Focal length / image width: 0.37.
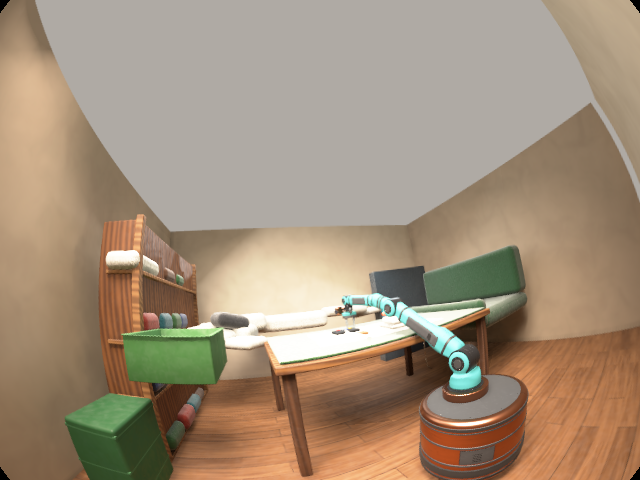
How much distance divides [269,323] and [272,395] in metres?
0.91

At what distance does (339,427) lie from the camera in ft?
4.85

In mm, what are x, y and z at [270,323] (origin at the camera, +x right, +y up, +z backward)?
(-603, -1017, -2716)

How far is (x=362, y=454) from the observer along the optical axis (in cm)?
105.6

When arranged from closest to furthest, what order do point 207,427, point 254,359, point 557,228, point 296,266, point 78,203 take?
point 78,203 → point 207,427 → point 557,228 → point 254,359 → point 296,266

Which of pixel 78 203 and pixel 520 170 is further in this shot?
pixel 520 170

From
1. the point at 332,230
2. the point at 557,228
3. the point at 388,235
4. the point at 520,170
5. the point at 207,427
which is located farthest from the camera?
the point at 388,235

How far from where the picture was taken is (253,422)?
5.350ft

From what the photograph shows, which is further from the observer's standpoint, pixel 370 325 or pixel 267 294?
pixel 267 294

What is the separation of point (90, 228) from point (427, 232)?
4.78 meters

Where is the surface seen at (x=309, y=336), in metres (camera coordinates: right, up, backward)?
(-0.092, -0.846, -1.955)

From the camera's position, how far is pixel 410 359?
2.43m

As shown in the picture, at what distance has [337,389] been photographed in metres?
2.39

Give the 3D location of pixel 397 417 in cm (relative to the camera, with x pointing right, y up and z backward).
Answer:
(63.0, -144.4, -147.2)

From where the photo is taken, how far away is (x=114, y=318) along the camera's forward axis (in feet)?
3.46

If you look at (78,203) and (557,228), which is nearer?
(78,203)

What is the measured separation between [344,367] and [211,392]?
2003 mm

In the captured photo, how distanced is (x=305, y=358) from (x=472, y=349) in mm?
867

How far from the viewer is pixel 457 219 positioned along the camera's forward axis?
339.7 centimetres

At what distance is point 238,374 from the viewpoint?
3.05 meters

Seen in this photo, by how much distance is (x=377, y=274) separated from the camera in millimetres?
3612

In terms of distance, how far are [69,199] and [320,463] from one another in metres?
2.39

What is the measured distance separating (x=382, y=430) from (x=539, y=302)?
2.45 m
